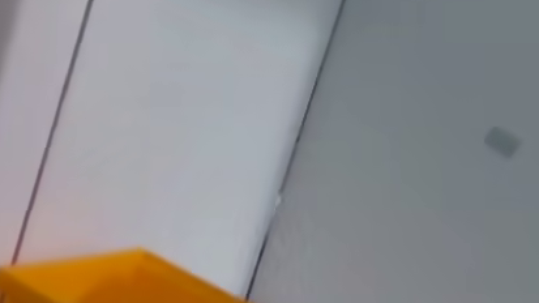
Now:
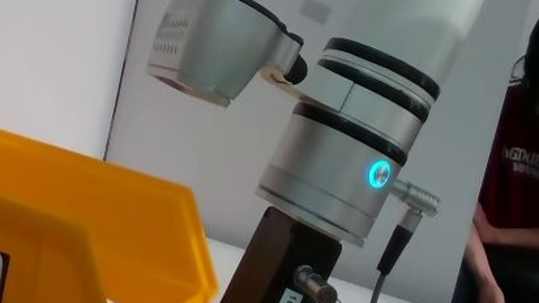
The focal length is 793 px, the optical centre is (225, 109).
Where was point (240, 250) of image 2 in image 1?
out of view
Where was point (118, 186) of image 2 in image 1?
out of view
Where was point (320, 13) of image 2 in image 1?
[507, 146]
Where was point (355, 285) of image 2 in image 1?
out of view
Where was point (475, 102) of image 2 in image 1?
out of view
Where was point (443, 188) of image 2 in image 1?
out of view
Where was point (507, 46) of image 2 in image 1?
out of view
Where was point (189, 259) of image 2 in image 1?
out of view
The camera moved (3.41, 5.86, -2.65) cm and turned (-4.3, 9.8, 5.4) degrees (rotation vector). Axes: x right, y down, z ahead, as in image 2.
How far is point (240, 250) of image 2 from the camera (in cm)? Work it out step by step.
In image 1: out of view, so can't triangulate
Depth by eye: about 80.8 cm
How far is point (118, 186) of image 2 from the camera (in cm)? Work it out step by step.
In image 1: out of view, so can't triangulate
Depth by eye: about 53.7 cm
